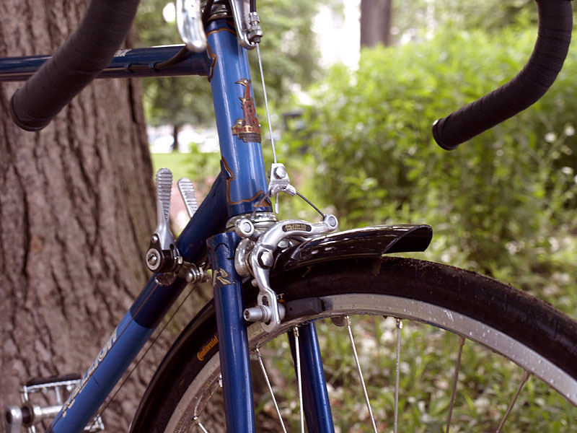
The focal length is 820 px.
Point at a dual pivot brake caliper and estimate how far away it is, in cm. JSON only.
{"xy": [267, 247], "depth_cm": 64.3}
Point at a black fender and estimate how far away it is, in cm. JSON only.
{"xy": [355, 245], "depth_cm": 63.4}
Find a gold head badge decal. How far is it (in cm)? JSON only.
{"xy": [249, 116], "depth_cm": 68.7}
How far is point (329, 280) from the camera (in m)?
0.654
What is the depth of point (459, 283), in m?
0.598
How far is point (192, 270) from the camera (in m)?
0.722
